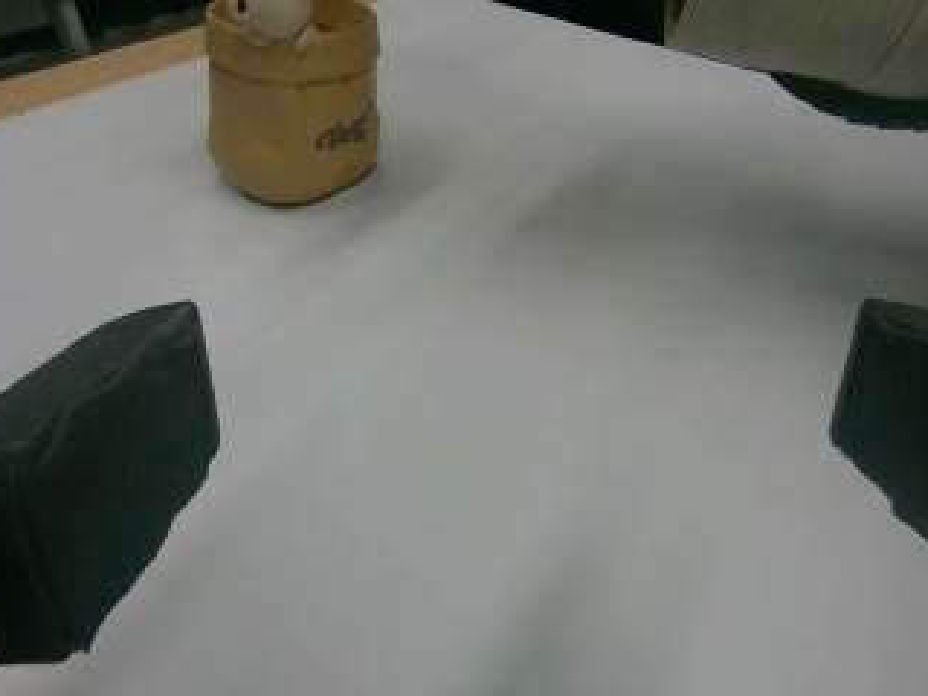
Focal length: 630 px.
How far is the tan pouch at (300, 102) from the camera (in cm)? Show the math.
Physical span: about 7.4 cm
Opposite edges: (210, 102), (375, 102)
Apparent span = 375 - 210 = 165 px
Distance from the camera = focal length * physical span / apparent span = 630 * 7.4 / 165 = 28.3 cm
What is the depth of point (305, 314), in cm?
25.6
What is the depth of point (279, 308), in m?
0.257
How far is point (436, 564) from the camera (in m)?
0.183
